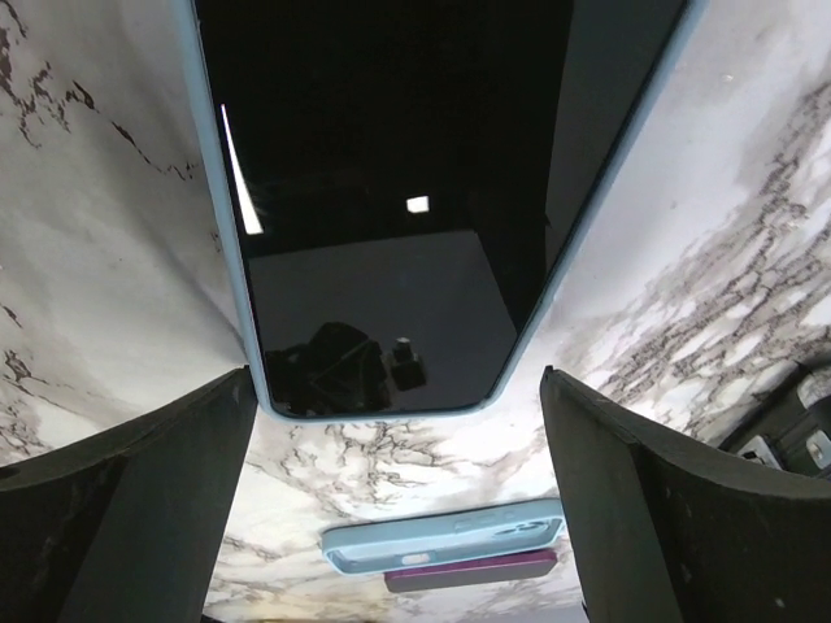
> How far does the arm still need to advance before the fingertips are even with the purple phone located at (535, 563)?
0.031 meters ahead.
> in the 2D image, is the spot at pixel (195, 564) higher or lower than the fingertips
In the 2D image, the spot at pixel (195, 564) appears lower than the fingertips.
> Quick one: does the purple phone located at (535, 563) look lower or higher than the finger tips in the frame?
In the frame, the purple phone located at (535, 563) appears lower than the finger tips.
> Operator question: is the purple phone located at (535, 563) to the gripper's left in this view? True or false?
False.
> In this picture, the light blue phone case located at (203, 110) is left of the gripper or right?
Should be left.
